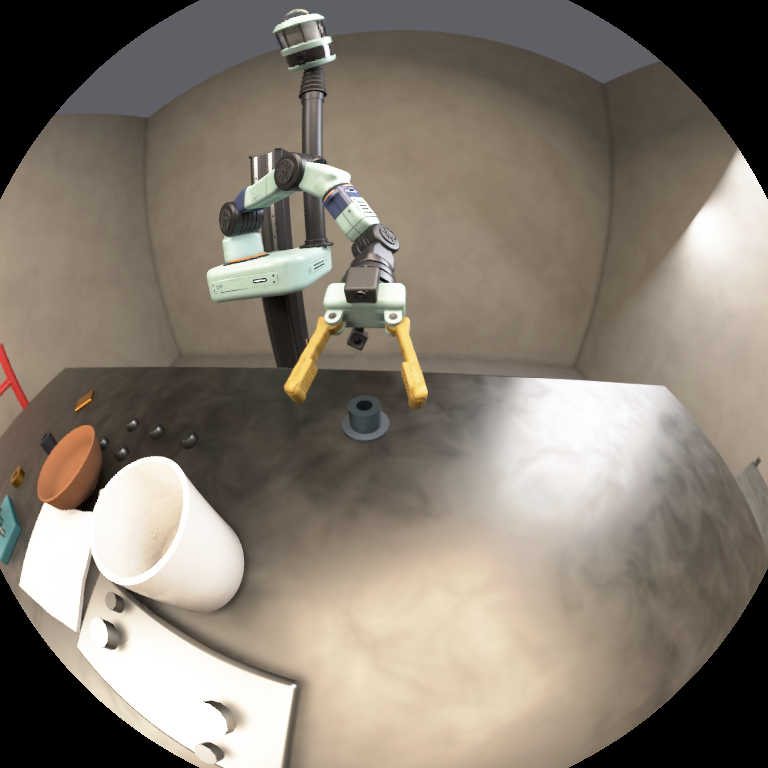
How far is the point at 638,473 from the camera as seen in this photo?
175 mm

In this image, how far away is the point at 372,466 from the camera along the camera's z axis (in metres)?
0.219

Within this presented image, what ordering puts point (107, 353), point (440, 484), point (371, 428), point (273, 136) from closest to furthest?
point (440, 484)
point (371, 428)
point (273, 136)
point (107, 353)

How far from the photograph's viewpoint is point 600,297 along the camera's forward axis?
1439 mm

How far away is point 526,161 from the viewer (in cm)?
103.9

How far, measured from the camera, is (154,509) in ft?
0.406

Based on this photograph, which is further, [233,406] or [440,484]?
[233,406]

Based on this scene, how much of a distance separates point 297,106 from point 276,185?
1674mm

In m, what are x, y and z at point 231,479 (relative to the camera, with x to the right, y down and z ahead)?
(-0.142, 0.089, 0.199)

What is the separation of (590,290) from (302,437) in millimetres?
2257

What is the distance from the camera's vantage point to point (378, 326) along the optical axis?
28.6 centimetres

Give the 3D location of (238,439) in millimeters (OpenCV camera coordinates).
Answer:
(-156, 60, 241)

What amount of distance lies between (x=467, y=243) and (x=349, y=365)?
3.940 feet

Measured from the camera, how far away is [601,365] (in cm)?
149.4

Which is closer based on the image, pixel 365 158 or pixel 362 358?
pixel 365 158

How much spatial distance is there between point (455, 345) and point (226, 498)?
6.185 feet

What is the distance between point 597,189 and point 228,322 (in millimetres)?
3166

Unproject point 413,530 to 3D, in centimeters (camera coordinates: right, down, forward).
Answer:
(2.2, 10.9, 16.8)

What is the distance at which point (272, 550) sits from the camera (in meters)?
0.149

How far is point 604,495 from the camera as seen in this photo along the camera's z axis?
16.6 centimetres

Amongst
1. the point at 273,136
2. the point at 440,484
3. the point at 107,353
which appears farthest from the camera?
the point at 107,353

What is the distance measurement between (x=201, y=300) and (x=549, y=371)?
3.035m

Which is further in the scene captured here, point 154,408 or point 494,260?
point 494,260
